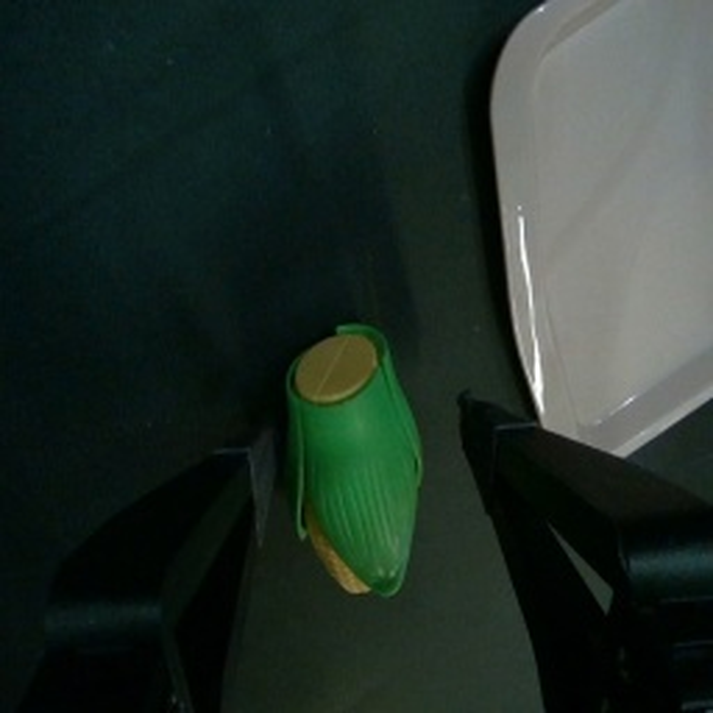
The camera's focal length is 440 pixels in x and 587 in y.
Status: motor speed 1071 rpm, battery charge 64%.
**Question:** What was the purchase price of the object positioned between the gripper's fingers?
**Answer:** The price of that object cannot be determined from the photo.

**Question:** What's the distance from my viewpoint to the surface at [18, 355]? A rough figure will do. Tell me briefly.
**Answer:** It's about 13 centimeters away.

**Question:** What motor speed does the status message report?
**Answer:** 1071 rpm.

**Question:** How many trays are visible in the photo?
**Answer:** One tray.

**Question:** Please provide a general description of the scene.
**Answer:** A green object with a tan, round end lies on a dark surface between two black gripper fingers. Part of a pale, glossy tray with a raised rim is visible at the upper right. The lighting is dim.

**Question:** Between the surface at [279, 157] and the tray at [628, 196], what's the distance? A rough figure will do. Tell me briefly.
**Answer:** approx 14 centimeters

